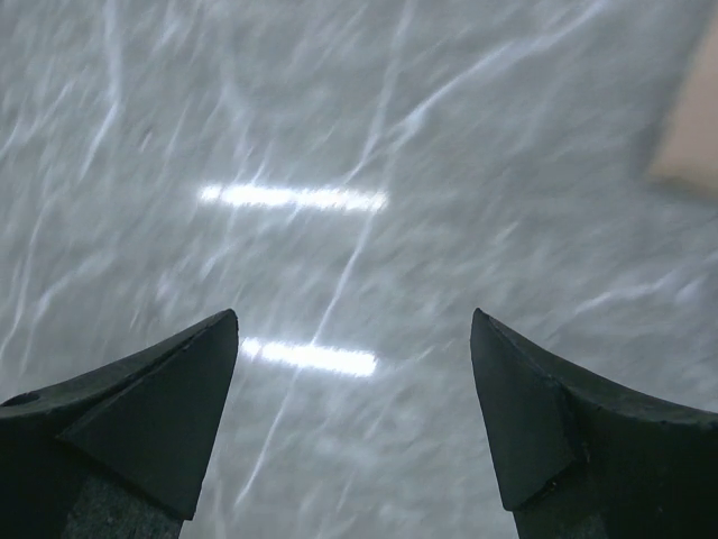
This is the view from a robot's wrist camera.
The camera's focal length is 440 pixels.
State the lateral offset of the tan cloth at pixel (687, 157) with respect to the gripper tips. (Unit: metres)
right: 0.210 m
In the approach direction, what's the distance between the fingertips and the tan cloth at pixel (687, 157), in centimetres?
15.5 cm
